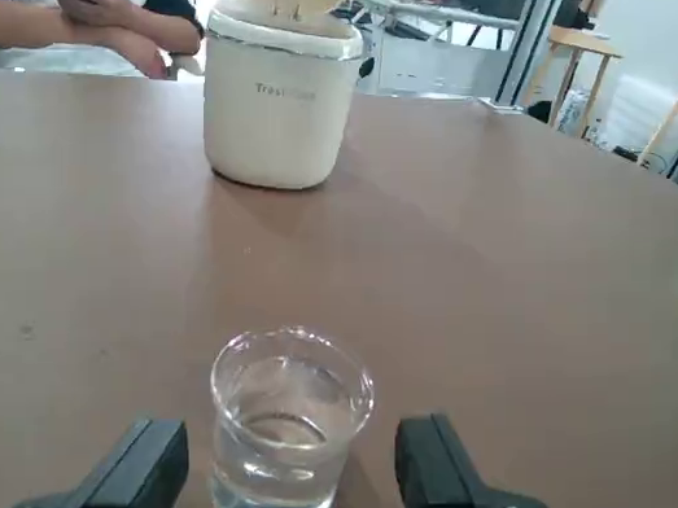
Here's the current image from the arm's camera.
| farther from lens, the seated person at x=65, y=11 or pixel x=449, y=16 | pixel x=449, y=16 |
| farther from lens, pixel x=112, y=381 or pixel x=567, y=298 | pixel x=567, y=298 |
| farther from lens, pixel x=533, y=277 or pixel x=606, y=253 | pixel x=606, y=253 |
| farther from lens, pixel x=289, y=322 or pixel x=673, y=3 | pixel x=673, y=3 |
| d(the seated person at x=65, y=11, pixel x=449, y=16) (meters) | 1.930 |
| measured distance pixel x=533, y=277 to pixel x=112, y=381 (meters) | 0.326 |
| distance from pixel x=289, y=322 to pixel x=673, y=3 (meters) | 4.406 |
